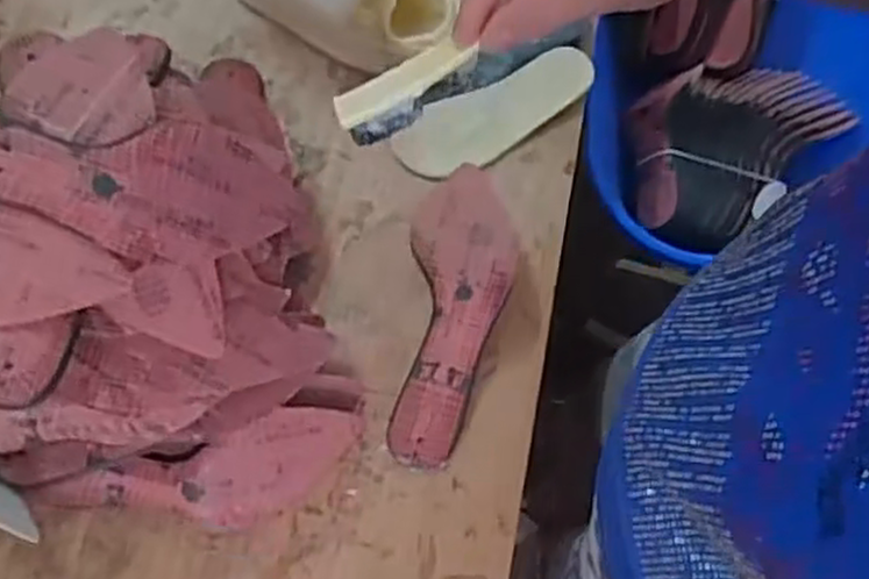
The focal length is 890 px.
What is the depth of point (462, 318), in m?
0.66
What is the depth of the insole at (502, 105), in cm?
75.9
